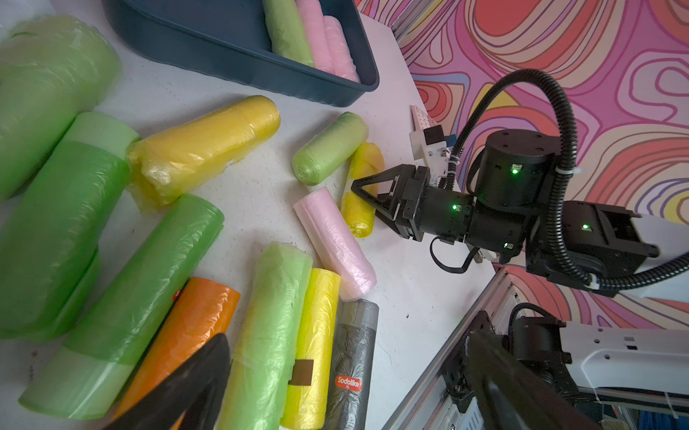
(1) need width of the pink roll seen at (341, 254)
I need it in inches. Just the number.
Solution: 1.9
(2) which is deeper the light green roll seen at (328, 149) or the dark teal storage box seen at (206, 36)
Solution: light green roll
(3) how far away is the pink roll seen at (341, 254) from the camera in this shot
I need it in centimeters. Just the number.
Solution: 28.4
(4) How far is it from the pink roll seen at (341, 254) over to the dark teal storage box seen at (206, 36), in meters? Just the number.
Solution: 0.244
